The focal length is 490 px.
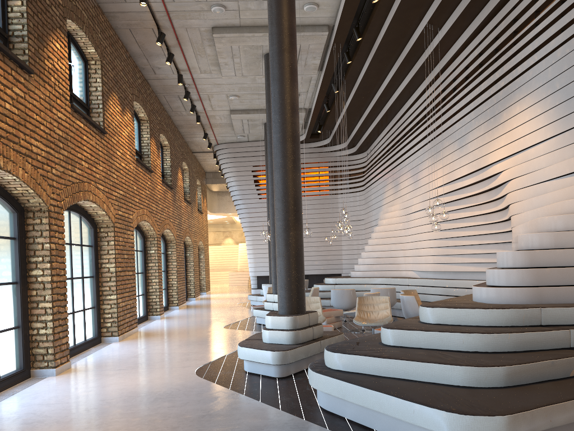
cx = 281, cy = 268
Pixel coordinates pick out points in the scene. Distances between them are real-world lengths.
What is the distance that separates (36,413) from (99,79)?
21.0 feet

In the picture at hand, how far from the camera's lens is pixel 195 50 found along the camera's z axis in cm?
1090

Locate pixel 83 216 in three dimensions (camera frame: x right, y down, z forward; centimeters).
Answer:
(-347, -92, 867)

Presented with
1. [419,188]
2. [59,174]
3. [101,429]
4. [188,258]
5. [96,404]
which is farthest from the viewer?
[188,258]

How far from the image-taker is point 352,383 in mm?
4155

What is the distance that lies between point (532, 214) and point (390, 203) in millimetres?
7954

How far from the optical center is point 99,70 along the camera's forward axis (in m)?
8.93

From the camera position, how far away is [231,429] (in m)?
4.20

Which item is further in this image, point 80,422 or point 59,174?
point 59,174

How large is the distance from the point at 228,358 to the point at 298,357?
1.67 metres

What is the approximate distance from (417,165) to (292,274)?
262 inches

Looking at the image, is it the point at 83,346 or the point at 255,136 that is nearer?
the point at 83,346

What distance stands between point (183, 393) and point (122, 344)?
4.08 m

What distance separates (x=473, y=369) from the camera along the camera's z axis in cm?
382

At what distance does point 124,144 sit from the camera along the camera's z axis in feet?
33.7

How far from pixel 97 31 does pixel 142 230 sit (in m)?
5.17

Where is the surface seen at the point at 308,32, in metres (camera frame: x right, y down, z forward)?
(0.54, -4.76, 9.95)

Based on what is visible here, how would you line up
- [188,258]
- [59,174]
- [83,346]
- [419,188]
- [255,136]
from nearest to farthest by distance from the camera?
[59,174] → [83,346] → [419,188] → [255,136] → [188,258]

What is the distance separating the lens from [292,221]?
6.48m

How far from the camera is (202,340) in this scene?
30.0ft

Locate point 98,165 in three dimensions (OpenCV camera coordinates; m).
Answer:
(-3.17, -1.79, 8.57)

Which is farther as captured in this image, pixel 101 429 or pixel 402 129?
pixel 402 129

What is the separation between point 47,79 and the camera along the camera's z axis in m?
6.63
